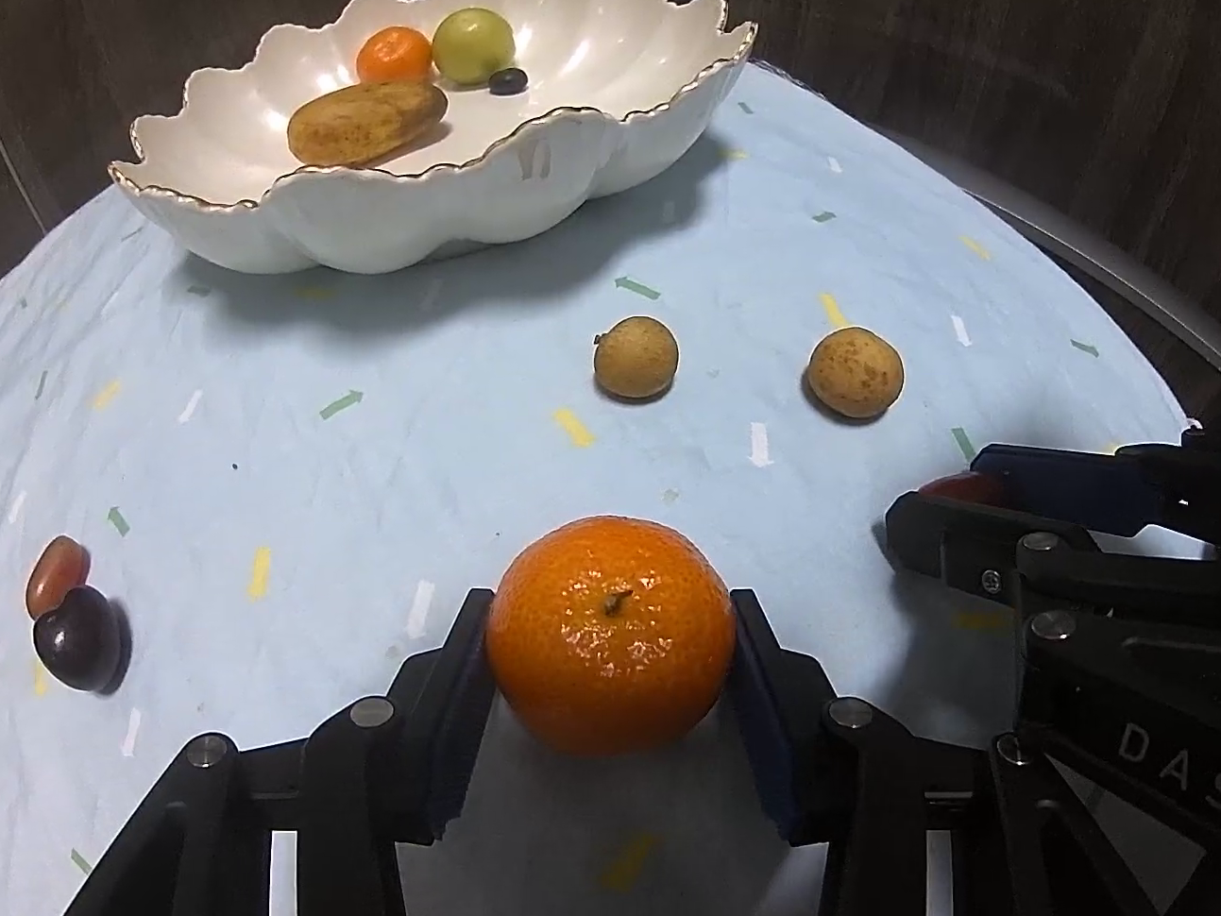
From which side of the photo should a sideways-moving cover start so that the brown oblong fruit at 365,123 stays visible longer than the big orange at 611,635, left or right? -> right
Someone faces the lens and wants the big orange at 611,635. Starting from the brown oblong fruit at 365,123, which way should they reach, their right or left? -> left
Comparing closeness to the camera, which of these claims is accurate: the big orange at 611,635 is nearer or the brown oblong fruit at 365,123 is nearer? -> the big orange is nearer
If you read the image row by row starting at the bottom edge, which of the big orange at 611,635 or the brown oblong fruit at 365,123 comes up first? -> the big orange
